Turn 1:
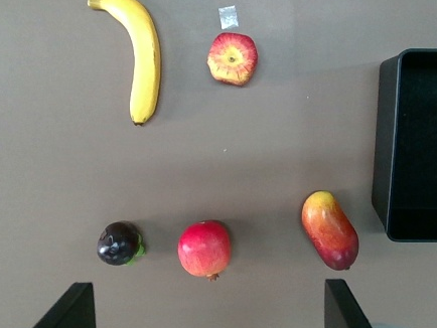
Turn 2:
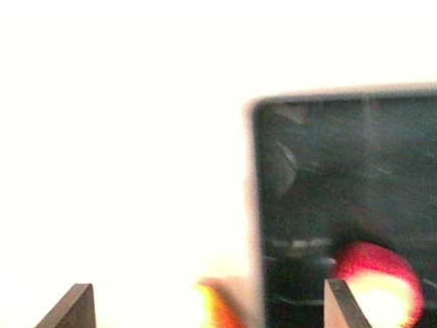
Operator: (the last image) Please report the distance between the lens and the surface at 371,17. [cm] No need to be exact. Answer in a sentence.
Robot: The surface at 371,17 appears at a camera distance of 31 cm.
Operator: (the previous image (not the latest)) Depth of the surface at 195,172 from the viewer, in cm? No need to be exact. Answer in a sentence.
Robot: The surface at 195,172 sits 60 cm from the camera.
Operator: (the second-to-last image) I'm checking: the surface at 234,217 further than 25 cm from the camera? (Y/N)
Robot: Y.
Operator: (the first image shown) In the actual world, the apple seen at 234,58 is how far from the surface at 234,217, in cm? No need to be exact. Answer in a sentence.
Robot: Measured point to point, the apple seen at 234,58 and the surface at 234,217 are 24 cm apart.
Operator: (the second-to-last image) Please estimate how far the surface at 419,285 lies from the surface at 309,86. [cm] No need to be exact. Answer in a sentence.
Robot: The real-world distance between the surface at 419,285 and the surface at 309,86 is approximately 36 cm.
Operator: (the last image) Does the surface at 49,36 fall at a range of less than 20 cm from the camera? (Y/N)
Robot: N.
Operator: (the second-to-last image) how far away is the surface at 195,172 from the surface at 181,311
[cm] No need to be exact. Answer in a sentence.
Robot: The distance from the surface at 181,311 to the surface at 195,172 is 24 cm.
